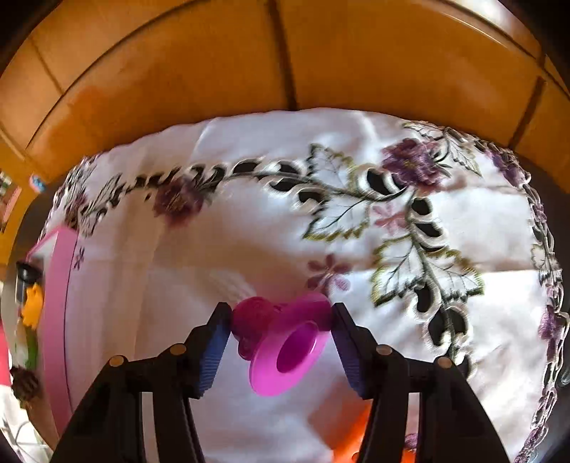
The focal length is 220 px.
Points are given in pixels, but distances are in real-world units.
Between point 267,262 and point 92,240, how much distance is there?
0.20m

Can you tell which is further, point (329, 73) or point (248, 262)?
point (329, 73)

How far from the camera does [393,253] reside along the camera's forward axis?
0.423 feet

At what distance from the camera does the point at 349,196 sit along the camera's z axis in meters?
0.15

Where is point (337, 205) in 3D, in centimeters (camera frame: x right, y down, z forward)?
(4.0, -3.0, 14.8)

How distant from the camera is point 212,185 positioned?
0.17 meters

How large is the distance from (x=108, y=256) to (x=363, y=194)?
233 millimetres

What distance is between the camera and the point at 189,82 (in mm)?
210

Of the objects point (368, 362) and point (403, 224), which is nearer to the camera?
point (368, 362)

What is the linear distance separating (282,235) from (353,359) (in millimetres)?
92

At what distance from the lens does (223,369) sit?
11.7 centimetres

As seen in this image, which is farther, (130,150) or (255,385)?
(130,150)

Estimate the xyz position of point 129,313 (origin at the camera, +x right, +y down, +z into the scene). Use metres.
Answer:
(-0.120, 0.051, 0.139)

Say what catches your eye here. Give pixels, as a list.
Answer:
- magenta spool (285, 341)

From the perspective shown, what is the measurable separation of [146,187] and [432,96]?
0.36m

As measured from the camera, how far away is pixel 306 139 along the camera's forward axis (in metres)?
0.18

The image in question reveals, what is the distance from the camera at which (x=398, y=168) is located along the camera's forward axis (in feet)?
0.50

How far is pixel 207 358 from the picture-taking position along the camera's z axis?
2.92 inches
